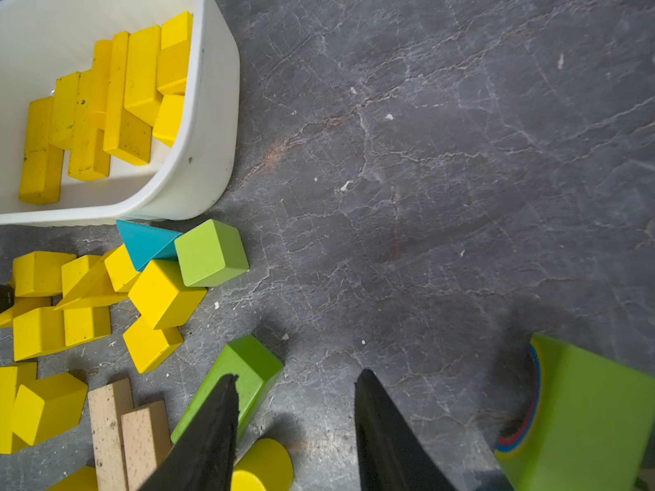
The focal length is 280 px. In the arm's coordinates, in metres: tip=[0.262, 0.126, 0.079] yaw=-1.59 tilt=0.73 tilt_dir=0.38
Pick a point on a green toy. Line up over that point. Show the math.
Green toy: at (588, 418)
Where the gripper would land: (334, 357)
Gap right in the picture ≈ 0.099 m
Gap up in the picture ≈ -0.007 m
Picture right, in the arm's axes = (cos(yaw), sin(yaw)) = (cos(-1.59), sin(-1.59)) = (-0.019, -1.000)
Picture up, in the arm's axes = (-sin(yaw), cos(yaw)) = (1.000, -0.019)
Move = gap right × picture right + gap up × picture up = 0.099 × (-0.019, -1.000) + (-0.007) × (1.000, -0.019) = (-0.009, -0.099) m
Target = tip + move = (0.262, 0.126) + (-0.009, -0.099) = (0.253, 0.027) m
Distance to move = √((-0.009)² + (-0.099)²) = 0.099 m
Already lined up (within 0.02 m)? 0.099 ≥ 0.02, so no
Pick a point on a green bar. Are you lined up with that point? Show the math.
Green bar: at (246, 371)
Where the gripper would land: (334, 357)
Gap right in the picture ≈ -0.041 m
Gap up in the picture ≈ -0.005 m
Picture right, in the arm's axes = (cos(yaw), sin(yaw)) = (cos(-1.59), sin(-1.59)) = (-0.019, -1.000)
Picture up, in the arm's axes = (-sin(yaw), cos(yaw)) = (1.000, -0.019)
Move = gap right × picture right + gap up × picture up = -0.041 × (-0.019, -1.000) + (-0.005) × (1.000, -0.019) = (-0.004, 0.041) m
Target = tip + move = (0.262, 0.126) + (-0.004, 0.041) = (0.258, 0.167) m
Distance to move = √((-0.004)² + 0.041²) = 0.041 m
Lined up (within 0.02 m)? 0.041 ≥ 0.02, so no
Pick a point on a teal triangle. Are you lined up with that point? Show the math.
Teal triangle: at (144, 248)
Where the gripper would land: (334, 357)
Gap right in the picture ≈ -0.117 m
Gap up in the picture ≈ 0.060 m
Picture right, in the arm's axes = (cos(yaw), sin(yaw)) = (cos(-1.59), sin(-1.59)) = (-0.019, -1.000)
Picture up, in the arm's axes = (-sin(yaw), cos(yaw)) = (1.000, -0.019)
Move = gap right × picture right + gap up × picture up = -0.117 × (-0.019, -1.000) + 0.060 × (1.000, -0.019) = (0.062, 0.116) m
Target = tip + move = (0.262, 0.126) + (0.062, 0.116) = (0.324, 0.242) m
Distance to move = √(0.062² + 0.116²) = 0.132 m
Lined up (within 0.02 m)? 0.132 ≥ 0.02, so no
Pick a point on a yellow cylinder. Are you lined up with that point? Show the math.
Yellow cylinder: at (263, 464)
Where the gripper would land: (334, 357)
Gap right in the picture ≈ -0.034 m
Gap up in the picture ≈ -0.049 m
Picture right, in the arm's axes = (cos(yaw), sin(yaw)) = (cos(-1.59), sin(-1.59)) = (-0.019, -1.000)
Picture up, in the arm's axes = (-sin(yaw), cos(yaw)) = (1.000, -0.019)
Move = gap right × picture right + gap up × picture up = -0.034 × (-0.019, -1.000) + (-0.049) × (1.000, -0.019) = (-0.048, 0.035) m
Target = tip + move = (0.262, 0.126) + (-0.048, 0.035) = (0.214, 0.161) m
Distance to move = √((-0.048)² + 0.035²) = 0.059 m
Lined up (within 0.02 m)? 0.059 ≥ 0.02, so no
